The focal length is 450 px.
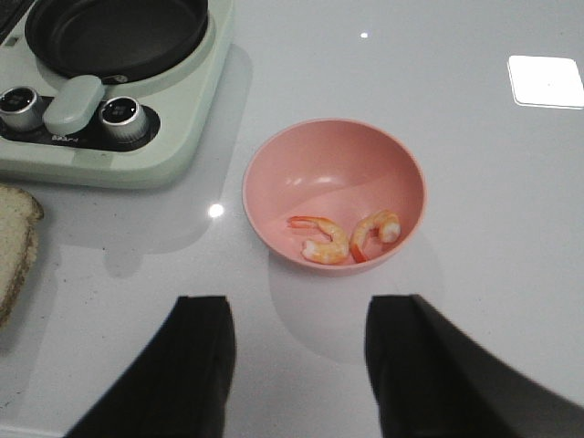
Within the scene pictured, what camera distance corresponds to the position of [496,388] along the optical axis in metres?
0.073

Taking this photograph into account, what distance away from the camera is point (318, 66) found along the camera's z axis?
18.86 inches

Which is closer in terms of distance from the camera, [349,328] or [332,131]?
[349,328]

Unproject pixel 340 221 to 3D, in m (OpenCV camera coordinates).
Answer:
(0.037, 0.010, 0.364)

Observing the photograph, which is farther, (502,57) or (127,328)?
(502,57)

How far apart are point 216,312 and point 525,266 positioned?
0.314m

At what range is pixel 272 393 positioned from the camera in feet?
0.997

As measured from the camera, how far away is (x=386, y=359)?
0.090 m

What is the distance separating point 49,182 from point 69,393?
175mm

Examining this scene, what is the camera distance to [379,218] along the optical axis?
0.350 metres

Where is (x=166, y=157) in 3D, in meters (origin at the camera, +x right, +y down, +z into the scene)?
(-0.100, -0.040, 0.345)

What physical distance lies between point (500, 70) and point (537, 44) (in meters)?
0.063

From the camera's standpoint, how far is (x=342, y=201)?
37.5 centimetres

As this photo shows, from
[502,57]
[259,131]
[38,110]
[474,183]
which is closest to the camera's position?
[38,110]

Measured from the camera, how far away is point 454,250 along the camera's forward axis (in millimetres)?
357

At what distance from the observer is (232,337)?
0.110 meters

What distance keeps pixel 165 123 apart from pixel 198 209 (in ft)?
0.251

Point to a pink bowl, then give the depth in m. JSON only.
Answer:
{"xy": [335, 173], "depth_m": 0.380}
